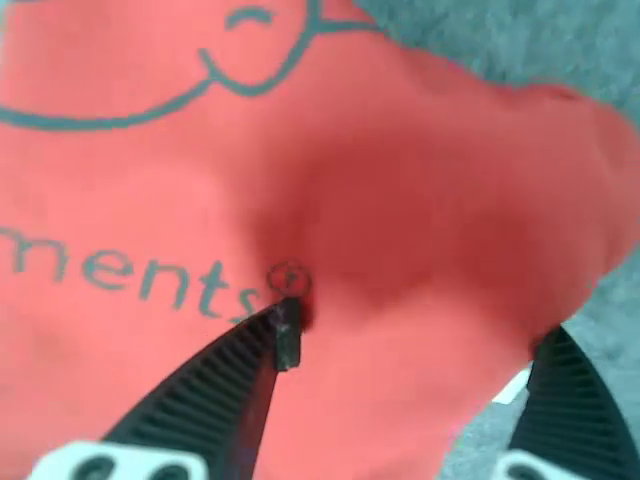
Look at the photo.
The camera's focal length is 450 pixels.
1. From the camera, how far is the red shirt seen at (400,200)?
roughly 11.5 centimetres
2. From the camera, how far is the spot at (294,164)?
roughly 11.4 centimetres
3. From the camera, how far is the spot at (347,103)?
roughly 10.8 centimetres
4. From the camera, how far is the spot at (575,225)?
roughly 11.3 centimetres
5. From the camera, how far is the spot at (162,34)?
roughly 10.6 centimetres
